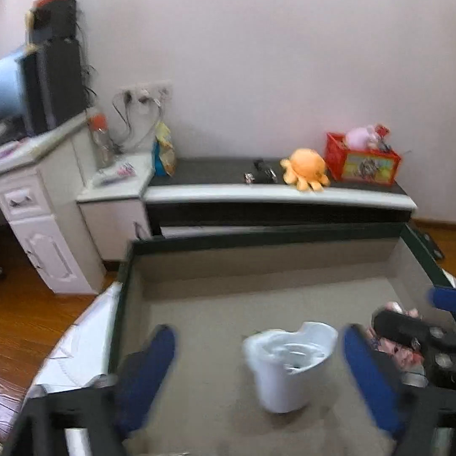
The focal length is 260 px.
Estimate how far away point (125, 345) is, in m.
0.163
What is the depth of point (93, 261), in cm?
102.6
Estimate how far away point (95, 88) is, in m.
0.844
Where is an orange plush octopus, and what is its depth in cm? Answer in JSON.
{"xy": [306, 167], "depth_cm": 95.4}
